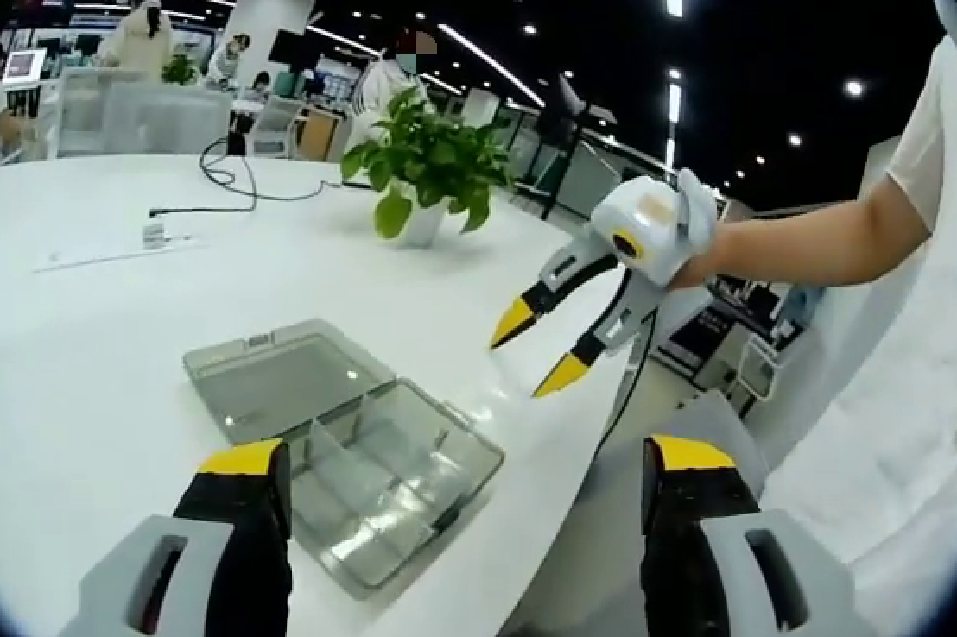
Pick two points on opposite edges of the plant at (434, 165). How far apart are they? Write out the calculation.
Physical size ≈ 27.9 cm
Endpoints: (376, 232), (469, 126)
Size in the image = √((469 - 376)² + (232 - 126)²) = 141 px
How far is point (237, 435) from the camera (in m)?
0.204
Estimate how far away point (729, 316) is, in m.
2.344
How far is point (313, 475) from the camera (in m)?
0.234
